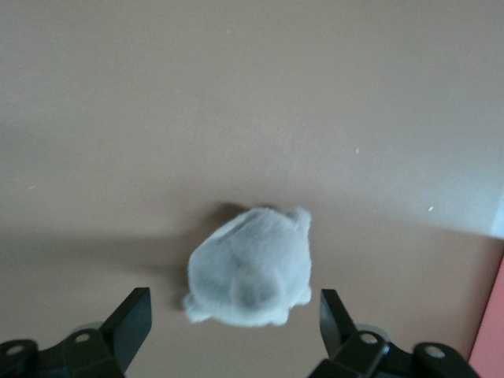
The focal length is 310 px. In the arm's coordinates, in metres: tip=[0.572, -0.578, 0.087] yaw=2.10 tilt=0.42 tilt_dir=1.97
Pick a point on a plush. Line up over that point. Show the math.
Plush: pixel (250, 268)
Where the gripper would land: (215, 281)
Offset right in the image ≈ 0.019 m
Offset up in the image ≈ 0.011 m
Image right, in the arm's axes = (cos(yaw), sin(yaw)) = (cos(2.10), sin(2.10)) = (-0.505, 0.863)
Image up, in the arm's axes = (-sin(yaw), cos(yaw)) = (-0.863, -0.505)
Move = offset right · image right + offset up · image up = 0.019 · (-0.505, 0.863) + 0.011 · (-0.863, -0.505) = (-0.019, 0.011) m
New position = tip + move = (0.572, -0.578) + (-0.019, 0.011) = (0.553, -0.567) m
Length of the move = √((-0.019)² + 0.011²) = 0.022 m
Lined up already (within 0.02 m)? 0.022 ≥ 0.02, so no
